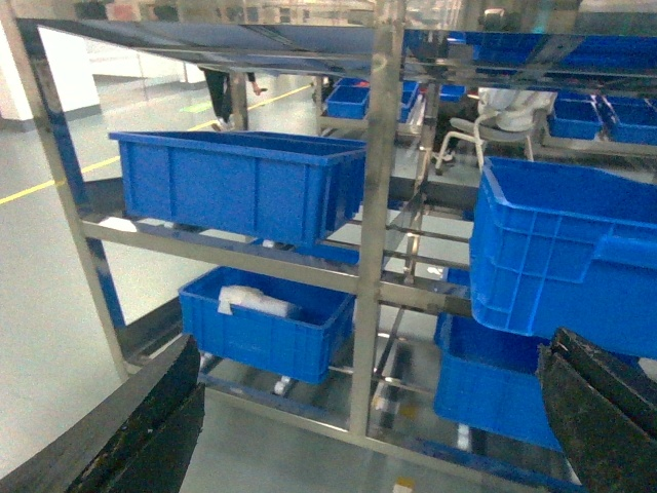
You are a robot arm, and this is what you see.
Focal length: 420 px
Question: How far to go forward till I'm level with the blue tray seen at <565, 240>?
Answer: 33.6 cm

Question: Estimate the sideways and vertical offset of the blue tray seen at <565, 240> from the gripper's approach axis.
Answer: Right 25.5 cm, down 15.4 cm

